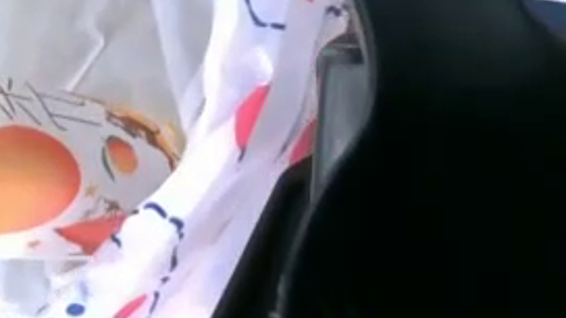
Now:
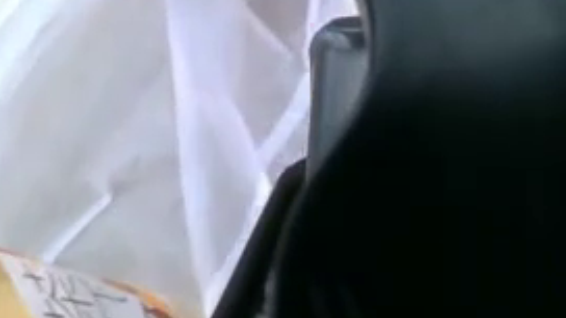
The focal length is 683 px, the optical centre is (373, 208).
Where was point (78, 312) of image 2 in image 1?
[7, 102]
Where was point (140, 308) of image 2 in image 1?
[103, 113]
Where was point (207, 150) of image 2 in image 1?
out of view
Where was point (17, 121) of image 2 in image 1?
out of view
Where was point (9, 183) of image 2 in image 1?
[16, 42]
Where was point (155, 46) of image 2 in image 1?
out of view
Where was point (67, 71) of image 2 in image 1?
out of view
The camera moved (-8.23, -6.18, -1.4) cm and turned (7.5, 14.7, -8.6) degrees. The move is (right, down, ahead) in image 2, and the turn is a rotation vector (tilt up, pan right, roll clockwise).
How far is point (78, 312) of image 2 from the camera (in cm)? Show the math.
Match in image 1: (7, 102)
Lens distortion: small
Without the rotation = (7, 102) rotated by (-7.5, -14.7, 8.6) degrees = (-231, 103)
Disparity in x = -231 − 78 = -309 px
Pixels from centre = -231 − 373 = -604 px
Depth = (focal length × move right − pixels from centre × move ahead) ÷ disparity = (683 × (-8.23) − (-604) × (-1.4)) ÷ (-309) = (-5621.09 − 845.6) ÷ (-309) = -6466.69 ÷ (-309) = 20.9 cm
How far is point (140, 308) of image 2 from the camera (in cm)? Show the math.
Match in image 1: (103, 113)
Lens distortion: small
Without the rotation = (103, 113) rotated by (-7.5, -14.7, 8.6) degrees = (-107, 137)
Disparity in x = -107 − 140 = -247 px
Pixels from centre = -107 − 373 = -480 px
Depth = (focal length × move right − pixels from centre × move ahead) ÷ disparity = (683 × (-8.23) − (-480) × (-1.4)) ÷ (-247) = (-5621.09 − 672) ÷ (-247) = -6293.09 ÷ (-247) = 25.5 cm
